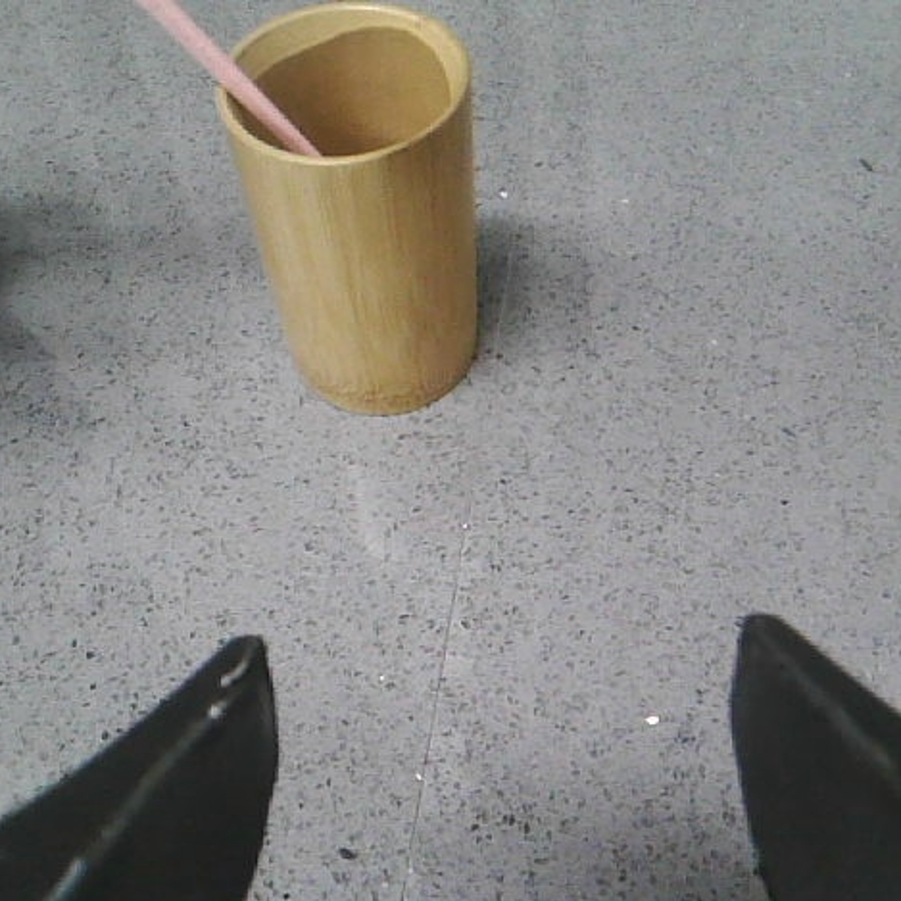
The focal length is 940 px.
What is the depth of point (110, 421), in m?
0.380
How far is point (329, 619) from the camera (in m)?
0.333
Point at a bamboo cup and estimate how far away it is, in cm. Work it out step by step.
Position in the image: (364, 225)
Edges: (250, 211), (472, 204)
Span in the image = sqrt((472 - 250)^2 + (211 - 204)^2) = 222 px
Real span: about 7.5 cm
Depth = focal length * real span / span in the image = 940 * 7.5 / 222 = 31.8 cm
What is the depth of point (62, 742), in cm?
30.9
